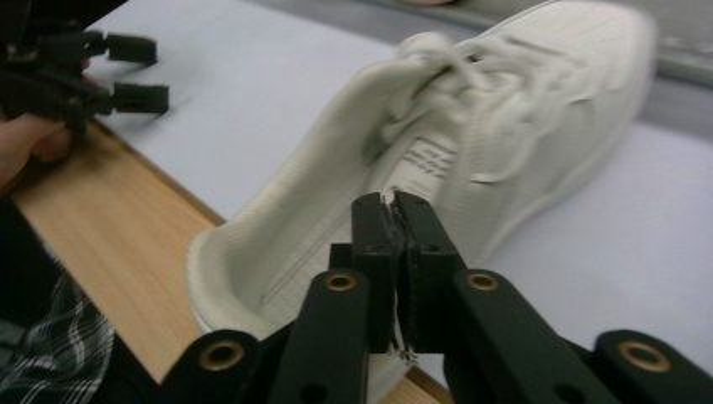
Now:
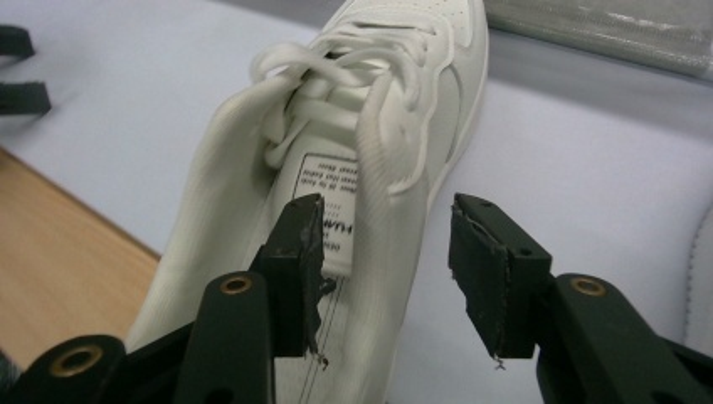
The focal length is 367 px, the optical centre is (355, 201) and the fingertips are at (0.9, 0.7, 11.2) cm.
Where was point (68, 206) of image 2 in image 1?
[174, 198]
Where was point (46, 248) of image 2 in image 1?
[153, 234]
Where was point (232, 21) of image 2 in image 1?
[337, 42]
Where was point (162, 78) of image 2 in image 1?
[270, 88]
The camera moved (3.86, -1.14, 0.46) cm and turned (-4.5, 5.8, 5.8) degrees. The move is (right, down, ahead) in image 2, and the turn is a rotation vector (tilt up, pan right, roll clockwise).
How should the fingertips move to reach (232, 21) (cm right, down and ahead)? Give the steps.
Match in image 1: (337, 42)
Lens distortion: small
With the camera's turn undone = (337, 42) rotated by (4.5, -5.8, -5.8) degrees = (280, 9)
Shift in x = 280 - 232 = 48 px
Pixels from centre = 280 - 355 = -75 px
Depth = (focal length * move right - pixels from centre * move ahead) / shift = (367 * 3.86 - (-75) * 0.46) / 48 = (1416.62 - (-34.5)) / 48 = 1451.12 / 48 = 30.2 cm
Right of the camera ≈ -10.2 cm
Down from the camera ≈ -15.0 cm
From the fingertips = (right, down, depth) - fingertips = (-10.2, -15.0, 30.2) - (0.9, 0.7, 11.2) = (-11.1, -15.7, 19.0) cm
If I closed now, would that point be between the fingertips? no
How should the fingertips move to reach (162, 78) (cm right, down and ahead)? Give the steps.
Match in image 1: (270, 88)
Lens distortion: small
With the camera's turn undone = (270, 88) rotated by (4.5, -5.8, -5.8) degrees = (214, 63)
Shift in x = 214 - 162 = 52 px
Pixels from centre = 214 - 355 = -141 px
Depth = (focal length * move right - pixels from centre * move ahead) / shift = (367 * 3.86 - (-141) * 0.46) / 52 = (1416.62 - (-64.86)) / 52 = 1481.48 / 52 = 28.5 cm
Right of the camera ≈ -15.2 cm
Down from the camera ≈ -9.7 cm
From the fingertips = (right, down, depth) - fingertips = (-15.2, -9.7, 28.5) - (0.9, 0.7, 11.2) = (-16.1, -10.4, 17.3) cm
If I closed now, would that point be between the fingertips? no
